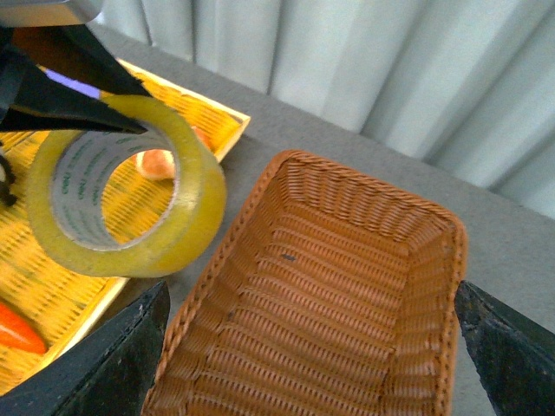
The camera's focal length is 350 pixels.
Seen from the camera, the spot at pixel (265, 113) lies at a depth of 56 centimetres.
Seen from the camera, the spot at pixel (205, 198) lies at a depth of 20 centimetres.
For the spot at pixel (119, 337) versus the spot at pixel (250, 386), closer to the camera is the spot at pixel (119, 337).
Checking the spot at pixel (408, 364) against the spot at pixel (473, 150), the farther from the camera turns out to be the spot at pixel (473, 150).
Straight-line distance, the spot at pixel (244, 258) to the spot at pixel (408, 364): 19 centimetres.
